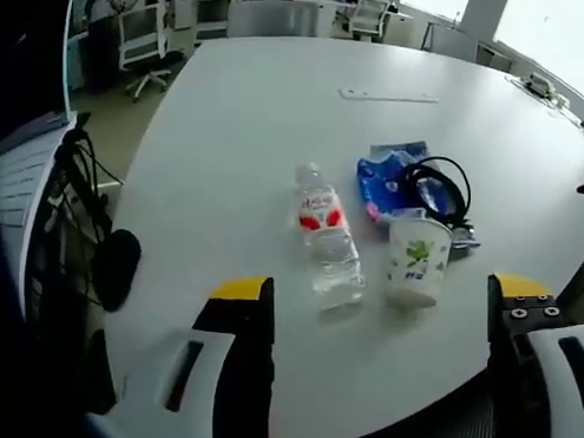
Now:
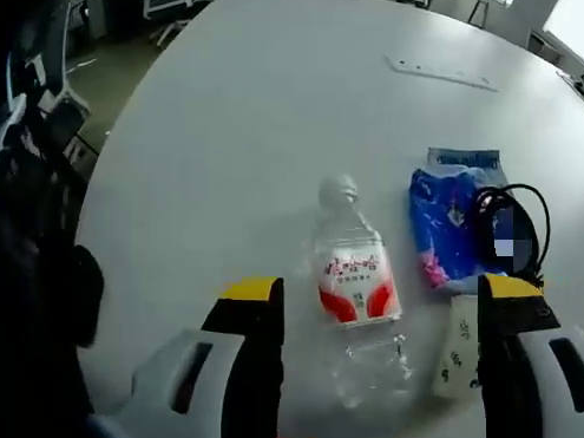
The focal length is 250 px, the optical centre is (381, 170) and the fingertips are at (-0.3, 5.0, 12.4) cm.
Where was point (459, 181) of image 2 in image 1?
[390, 161]
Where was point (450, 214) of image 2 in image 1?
[387, 184]
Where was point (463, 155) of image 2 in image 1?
[396, 147]
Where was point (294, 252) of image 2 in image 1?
[278, 217]
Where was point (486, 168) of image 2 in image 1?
[416, 154]
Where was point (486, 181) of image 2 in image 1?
[412, 160]
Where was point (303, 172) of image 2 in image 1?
[283, 168]
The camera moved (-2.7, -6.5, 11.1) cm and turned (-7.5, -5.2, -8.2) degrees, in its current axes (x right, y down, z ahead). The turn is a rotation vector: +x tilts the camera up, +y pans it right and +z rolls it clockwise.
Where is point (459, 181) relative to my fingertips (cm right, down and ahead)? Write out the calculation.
In image 1: (390, 161)
Lens distortion: small
With the camera's turn undone = (390, 161) rotated by (7.5, 5.2, 8.2) degrees = (417, 131)
Parallax in y = 131 − 181 = -50 px
Pixels from centre = 131 − 170 = -39 px
Depth = (focal length × move down − pixels from centre × move ahead) ÷ parallax = (250 × (-6.5) − (-39) × 11.1) ÷ (-50) = (-1625 − (-432.9)) ÷ (-50) = -1192.1 ÷ (-50) = 23.8 cm
Right of the camera ≈ 7.7 cm
Down from the camera ≈ 1.0 cm
From the fingertips = (right, down, depth) − fingertips = (7.7, 1.0, 23.8) − (-0.3, 5.0, 12.4) = (8.0, -4.0, 11.4) cm
Between the fingers? no
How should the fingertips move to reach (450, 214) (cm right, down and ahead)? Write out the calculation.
In image 1: (387, 184)
Lens distortion: small
With the camera's turn undone = (387, 184) rotated by (7.5, 5.2, 8.2) degrees = (410, 154)
Parallax in y = 154 − 214 = -60 px
Pixels from centre = 154 − 170 = -16 px
Depth = (focal length × move down − pixels from centre × move ahead) ÷ parallax = (250 × (-6.5) − (-16) × 11.1) ÷ (-60) = (-1625 − (-177.6)) ÷ (-60) = -1447.4 ÷ (-60) = 24.1 cm
Right of the camera ≈ 6.8 cm
Down from the camera ≈ 4.3 cm
From the fingertips = (right, down, depth) − fingertips = (6.8, 4.3, 24.1) − (-0.3, 5.0, 12.4) = (7.1, -0.7, 11.7) cm
Between the fingers? no
